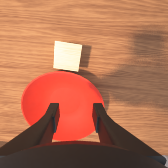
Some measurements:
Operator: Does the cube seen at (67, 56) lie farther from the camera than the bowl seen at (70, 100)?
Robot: Nope
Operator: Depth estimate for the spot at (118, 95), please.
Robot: 24.8 centimeters
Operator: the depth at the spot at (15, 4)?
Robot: 16.5 centimeters
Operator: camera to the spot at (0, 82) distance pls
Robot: 21.8 centimeters
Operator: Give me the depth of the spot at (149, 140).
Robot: 31.1 centimeters
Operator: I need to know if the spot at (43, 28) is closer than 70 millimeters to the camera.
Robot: Nope
